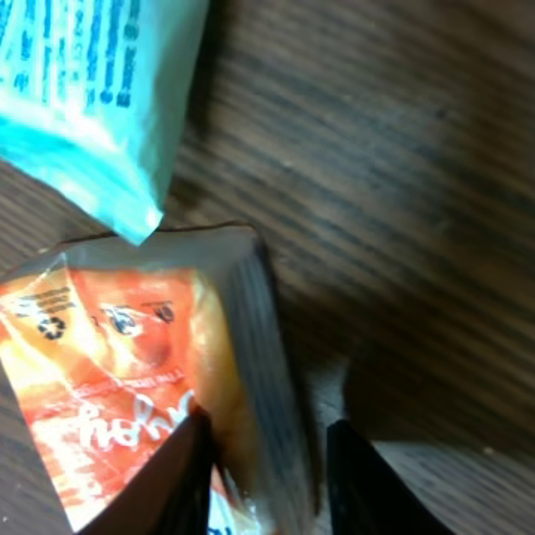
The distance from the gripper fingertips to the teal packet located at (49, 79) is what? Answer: 7.4 cm
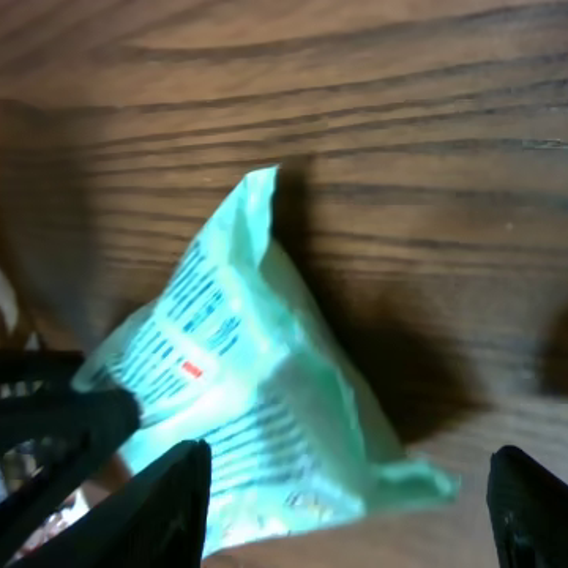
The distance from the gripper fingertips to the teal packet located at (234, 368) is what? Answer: 4.3 cm
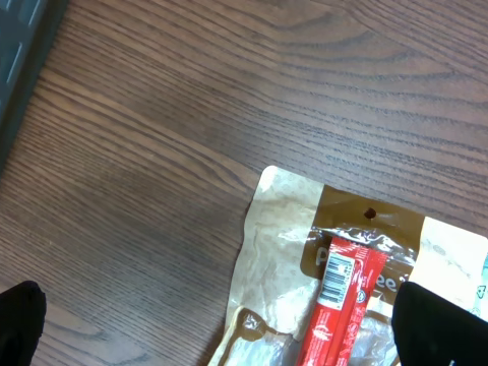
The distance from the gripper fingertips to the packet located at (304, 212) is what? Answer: 15.7 cm
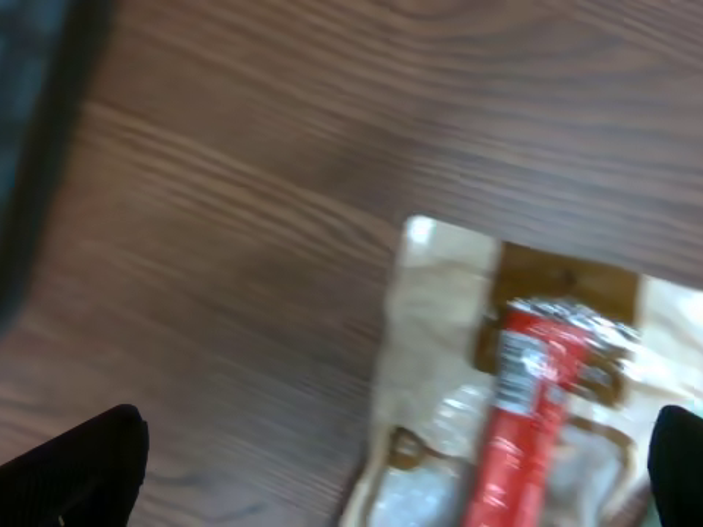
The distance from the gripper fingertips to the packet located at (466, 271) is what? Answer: 15.0 cm
